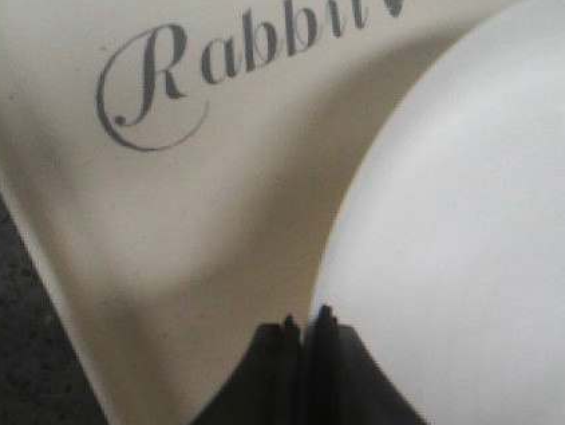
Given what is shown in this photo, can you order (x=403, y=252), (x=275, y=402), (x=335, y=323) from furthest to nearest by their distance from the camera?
(x=403, y=252)
(x=335, y=323)
(x=275, y=402)

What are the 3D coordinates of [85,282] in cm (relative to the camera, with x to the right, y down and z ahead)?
(-4.8, 1.7, 16.2)

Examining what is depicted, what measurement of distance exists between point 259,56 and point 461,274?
81 millimetres

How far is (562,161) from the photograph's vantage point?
0.586 ft

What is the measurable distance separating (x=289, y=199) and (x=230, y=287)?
0.093 feet

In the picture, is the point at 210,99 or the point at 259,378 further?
the point at 210,99

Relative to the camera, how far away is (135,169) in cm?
17.1

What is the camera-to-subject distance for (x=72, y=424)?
158 millimetres

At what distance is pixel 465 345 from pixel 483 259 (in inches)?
0.91

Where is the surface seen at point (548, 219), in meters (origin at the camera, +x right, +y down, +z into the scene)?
(0.073, 0.002, 0.177)

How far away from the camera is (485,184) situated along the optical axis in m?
0.173

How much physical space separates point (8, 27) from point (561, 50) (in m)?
0.143

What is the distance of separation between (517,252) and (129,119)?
0.109 metres

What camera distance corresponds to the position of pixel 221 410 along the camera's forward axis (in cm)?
9.0

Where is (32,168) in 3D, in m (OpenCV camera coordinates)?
(-0.061, -0.011, 0.165)

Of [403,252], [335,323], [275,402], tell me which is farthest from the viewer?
[403,252]

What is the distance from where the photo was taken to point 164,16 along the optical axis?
0.595 ft

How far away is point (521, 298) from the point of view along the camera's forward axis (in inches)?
6.91

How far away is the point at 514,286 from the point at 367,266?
4.4 cm

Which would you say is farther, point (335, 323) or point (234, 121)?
point (234, 121)

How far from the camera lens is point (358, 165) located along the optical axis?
18.3 centimetres

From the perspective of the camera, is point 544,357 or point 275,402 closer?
point 275,402

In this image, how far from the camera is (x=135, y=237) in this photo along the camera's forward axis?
0.167m
